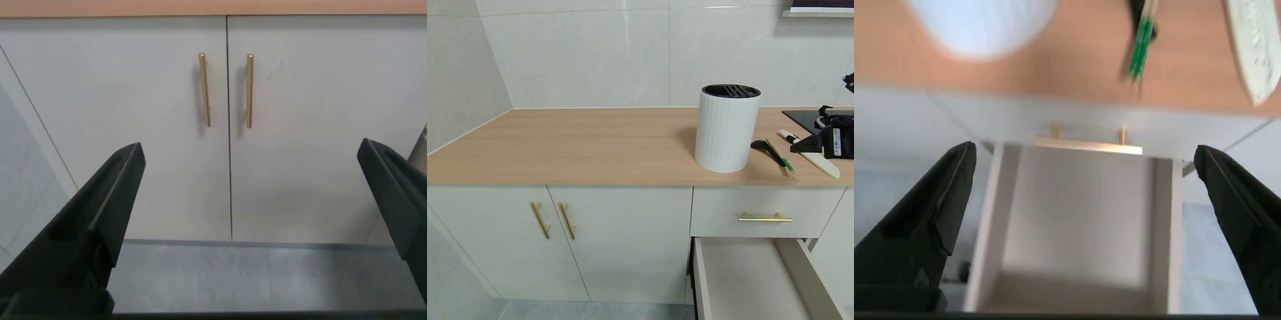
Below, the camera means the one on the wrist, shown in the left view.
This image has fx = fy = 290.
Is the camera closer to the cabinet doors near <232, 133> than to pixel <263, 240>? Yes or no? yes
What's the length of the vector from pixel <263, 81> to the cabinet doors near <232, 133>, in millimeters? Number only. 122
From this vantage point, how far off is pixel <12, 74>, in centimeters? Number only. 50.5
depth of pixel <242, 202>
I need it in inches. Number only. 27.4
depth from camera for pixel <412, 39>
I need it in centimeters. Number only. 41.8
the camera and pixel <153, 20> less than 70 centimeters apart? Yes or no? yes
